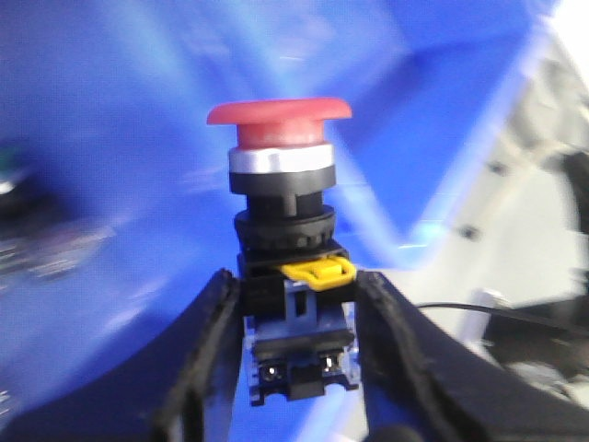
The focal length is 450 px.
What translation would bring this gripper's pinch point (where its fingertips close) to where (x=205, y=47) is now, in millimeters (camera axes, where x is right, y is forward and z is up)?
(-41, 95, 105)

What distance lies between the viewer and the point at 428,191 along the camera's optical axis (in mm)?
319

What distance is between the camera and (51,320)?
266 mm

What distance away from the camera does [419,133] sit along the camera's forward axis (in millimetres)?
444

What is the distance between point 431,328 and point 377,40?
55.2cm

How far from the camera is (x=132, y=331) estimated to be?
29.1 centimetres

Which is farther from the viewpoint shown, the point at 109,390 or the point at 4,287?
the point at 4,287

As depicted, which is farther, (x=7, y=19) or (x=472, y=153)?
(x=472, y=153)

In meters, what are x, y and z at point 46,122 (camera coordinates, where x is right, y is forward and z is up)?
(-0.147, 0.271, 0.048)

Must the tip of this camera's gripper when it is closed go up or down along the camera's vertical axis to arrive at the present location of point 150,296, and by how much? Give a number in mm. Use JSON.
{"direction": "down", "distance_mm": 28}

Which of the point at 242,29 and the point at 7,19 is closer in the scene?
the point at 242,29

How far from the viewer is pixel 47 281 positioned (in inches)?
10.24

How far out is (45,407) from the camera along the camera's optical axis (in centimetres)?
6.0

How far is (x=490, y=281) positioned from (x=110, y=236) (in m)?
1.791

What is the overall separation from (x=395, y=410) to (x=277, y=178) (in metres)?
0.052

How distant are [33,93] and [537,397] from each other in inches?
11.60

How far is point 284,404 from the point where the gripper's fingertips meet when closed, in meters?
0.119

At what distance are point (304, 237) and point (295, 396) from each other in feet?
0.127

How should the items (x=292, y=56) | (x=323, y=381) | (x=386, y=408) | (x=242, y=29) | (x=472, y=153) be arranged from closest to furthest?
1. (x=386, y=408)
2. (x=323, y=381)
3. (x=242, y=29)
4. (x=472, y=153)
5. (x=292, y=56)

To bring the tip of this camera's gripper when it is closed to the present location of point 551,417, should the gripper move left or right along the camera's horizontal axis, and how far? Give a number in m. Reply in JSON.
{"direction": "right", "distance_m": 0.031}

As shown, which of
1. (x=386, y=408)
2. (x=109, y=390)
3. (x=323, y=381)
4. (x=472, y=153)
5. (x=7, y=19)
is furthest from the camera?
(x=472, y=153)

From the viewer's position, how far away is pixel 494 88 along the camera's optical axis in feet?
1.380

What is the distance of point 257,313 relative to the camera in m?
0.107

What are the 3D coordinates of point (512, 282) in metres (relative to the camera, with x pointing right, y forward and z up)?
(0.899, 1.895, -0.330)

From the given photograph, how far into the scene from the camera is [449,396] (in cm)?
6.1

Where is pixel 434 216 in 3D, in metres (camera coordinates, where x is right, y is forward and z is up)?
(0.091, 0.297, -0.009)

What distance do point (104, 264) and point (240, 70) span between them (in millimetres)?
156
